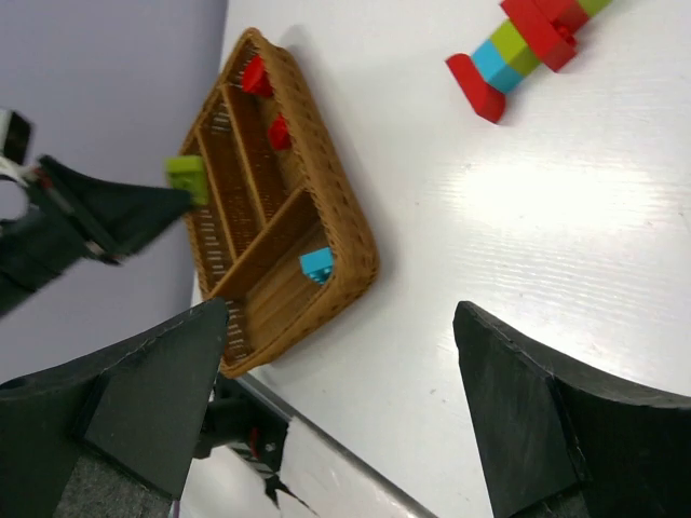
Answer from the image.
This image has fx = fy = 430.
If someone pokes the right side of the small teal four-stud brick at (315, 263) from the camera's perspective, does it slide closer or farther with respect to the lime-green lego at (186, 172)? closer
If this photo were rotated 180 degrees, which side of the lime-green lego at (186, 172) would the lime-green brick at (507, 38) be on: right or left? left
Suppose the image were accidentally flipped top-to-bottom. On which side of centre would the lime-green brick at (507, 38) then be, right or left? right
